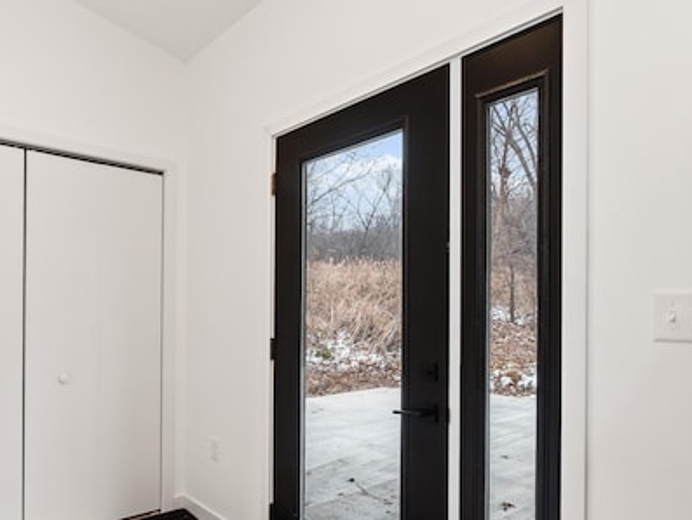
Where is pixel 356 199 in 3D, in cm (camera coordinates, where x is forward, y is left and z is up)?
(219, -3, 24)

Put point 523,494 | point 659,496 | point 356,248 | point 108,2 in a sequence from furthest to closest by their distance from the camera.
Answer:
1. point 108,2
2. point 356,248
3. point 523,494
4. point 659,496

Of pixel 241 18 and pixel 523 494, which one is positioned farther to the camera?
pixel 241 18

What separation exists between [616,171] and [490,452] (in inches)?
35.2

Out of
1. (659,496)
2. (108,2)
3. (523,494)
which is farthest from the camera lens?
(108,2)

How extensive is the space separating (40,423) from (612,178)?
265 centimetres

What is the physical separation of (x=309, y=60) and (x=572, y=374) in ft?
5.61

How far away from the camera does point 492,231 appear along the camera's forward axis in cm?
174

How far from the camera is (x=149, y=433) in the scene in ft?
9.26

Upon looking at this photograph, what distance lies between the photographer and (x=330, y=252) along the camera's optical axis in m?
2.27

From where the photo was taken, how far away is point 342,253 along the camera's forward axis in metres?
2.22

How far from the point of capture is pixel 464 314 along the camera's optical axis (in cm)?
176

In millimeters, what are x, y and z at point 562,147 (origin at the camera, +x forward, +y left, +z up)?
(1583, -589, 304)

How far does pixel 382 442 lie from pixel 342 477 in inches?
11.3

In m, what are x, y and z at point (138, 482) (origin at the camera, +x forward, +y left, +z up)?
(2.74, 1.22, -1.31)

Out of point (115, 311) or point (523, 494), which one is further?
point (115, 311)

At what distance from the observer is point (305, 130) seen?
240 centimetres

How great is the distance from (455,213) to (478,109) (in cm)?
34

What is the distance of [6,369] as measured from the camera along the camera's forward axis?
2.28 m

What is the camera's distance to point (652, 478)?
135cm

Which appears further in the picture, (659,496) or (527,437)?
(527,437)

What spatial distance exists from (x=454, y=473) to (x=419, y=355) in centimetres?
42

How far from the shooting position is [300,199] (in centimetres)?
238
